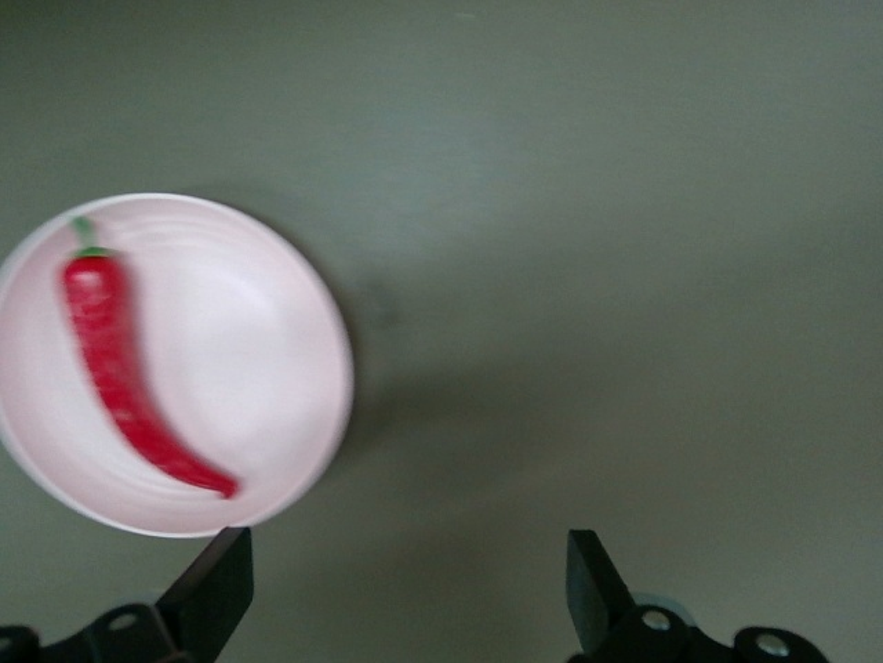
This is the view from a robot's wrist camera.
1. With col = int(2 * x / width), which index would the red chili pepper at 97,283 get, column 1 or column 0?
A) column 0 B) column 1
A)
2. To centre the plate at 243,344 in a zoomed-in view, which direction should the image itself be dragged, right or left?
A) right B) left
A)
